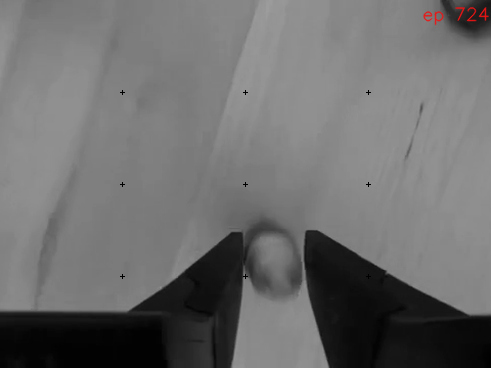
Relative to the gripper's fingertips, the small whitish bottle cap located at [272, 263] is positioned 0.1 centimeters to the left, 0.6 centimeters down and 0.2 centimeters back.
